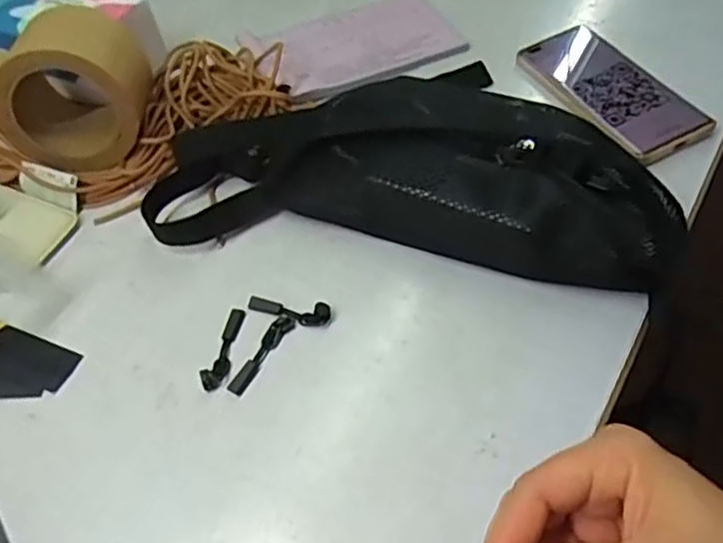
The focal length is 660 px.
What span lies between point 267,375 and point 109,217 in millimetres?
201

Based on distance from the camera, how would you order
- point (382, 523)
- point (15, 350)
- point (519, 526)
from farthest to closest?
point (15, 350) > point (382, 523) > point (519, 526)

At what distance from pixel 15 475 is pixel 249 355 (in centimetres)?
15.3

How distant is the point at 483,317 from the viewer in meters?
0.440

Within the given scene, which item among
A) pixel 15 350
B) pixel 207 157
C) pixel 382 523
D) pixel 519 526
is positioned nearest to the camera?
pixel 519 526

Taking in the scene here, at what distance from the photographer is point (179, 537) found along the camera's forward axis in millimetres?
365

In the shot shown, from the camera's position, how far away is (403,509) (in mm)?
362

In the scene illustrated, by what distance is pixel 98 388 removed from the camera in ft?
1.396

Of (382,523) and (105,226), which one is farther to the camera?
(105,226)

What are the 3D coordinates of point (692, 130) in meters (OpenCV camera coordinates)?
(0.253, -0.108, 0.505)

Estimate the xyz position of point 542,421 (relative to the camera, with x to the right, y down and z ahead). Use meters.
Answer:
(0.107, 0.089, 0.391)

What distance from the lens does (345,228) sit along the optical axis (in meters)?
0.487

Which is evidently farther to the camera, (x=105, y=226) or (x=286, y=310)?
(x=105, y=226)

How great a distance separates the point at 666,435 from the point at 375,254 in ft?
0.894

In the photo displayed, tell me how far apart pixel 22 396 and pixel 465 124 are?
0.355 meters

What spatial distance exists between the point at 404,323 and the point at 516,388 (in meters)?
0.082

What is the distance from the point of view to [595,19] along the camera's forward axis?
0.630m

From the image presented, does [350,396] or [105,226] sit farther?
[105,226]

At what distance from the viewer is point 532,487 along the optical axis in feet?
0.854

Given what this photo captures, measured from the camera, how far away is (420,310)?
0.447 meters

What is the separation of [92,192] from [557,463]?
0.411m

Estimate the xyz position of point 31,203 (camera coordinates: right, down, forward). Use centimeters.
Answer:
(-26.0, -5.4, 52.2)

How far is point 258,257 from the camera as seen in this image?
0.477 metres
